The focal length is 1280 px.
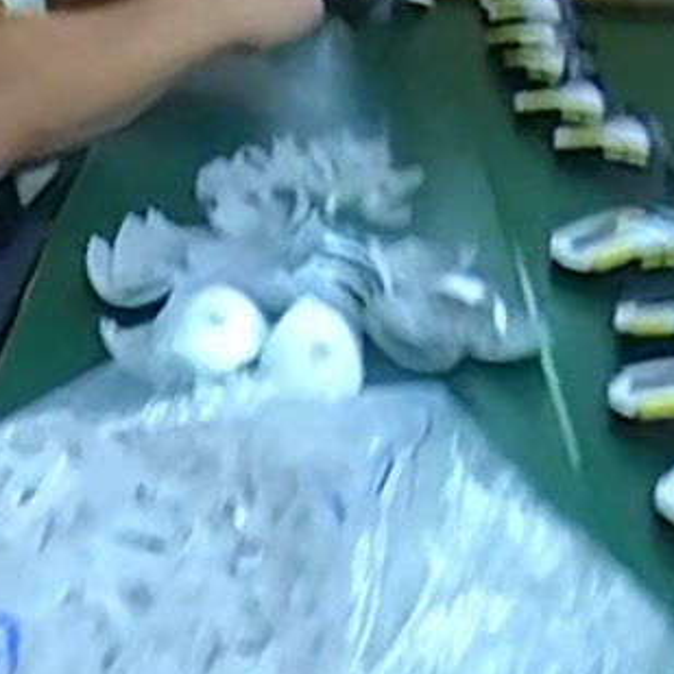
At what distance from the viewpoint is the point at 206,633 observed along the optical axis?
0.49 m

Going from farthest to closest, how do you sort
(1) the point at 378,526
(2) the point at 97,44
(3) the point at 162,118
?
(3) the point at 162,118 > (2) the point at 97,44 > (1) the point at 378,526

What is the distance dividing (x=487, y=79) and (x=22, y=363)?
1.993 feet

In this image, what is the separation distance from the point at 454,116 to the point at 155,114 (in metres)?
0.26

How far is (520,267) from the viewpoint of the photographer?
87.7cm

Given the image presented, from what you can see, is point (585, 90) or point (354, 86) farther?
point (354, 86)

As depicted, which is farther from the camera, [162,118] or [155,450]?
[162,118]

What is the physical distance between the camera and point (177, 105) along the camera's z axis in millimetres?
1106

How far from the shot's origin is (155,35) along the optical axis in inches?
36.27

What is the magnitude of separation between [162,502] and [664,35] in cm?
100.8

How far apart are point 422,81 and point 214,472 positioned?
719mm

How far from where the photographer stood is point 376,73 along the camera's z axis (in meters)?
1.27

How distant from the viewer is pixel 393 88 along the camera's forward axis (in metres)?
1.22

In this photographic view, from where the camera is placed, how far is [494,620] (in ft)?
1.57

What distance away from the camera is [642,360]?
717 millimetres

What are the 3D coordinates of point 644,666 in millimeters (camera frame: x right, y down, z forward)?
(119, 127, 485)

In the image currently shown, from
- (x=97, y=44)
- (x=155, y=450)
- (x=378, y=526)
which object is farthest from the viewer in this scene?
(x=97, y=44)

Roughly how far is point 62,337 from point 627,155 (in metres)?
0.50

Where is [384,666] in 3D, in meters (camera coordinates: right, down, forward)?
(0.017, 0.116, 0.442)

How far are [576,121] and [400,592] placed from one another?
2.203ft

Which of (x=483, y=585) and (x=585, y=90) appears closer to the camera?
(x=483, y=585)

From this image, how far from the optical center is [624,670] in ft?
1.57

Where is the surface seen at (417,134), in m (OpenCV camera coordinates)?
(0.071, -0.177, 1.141)
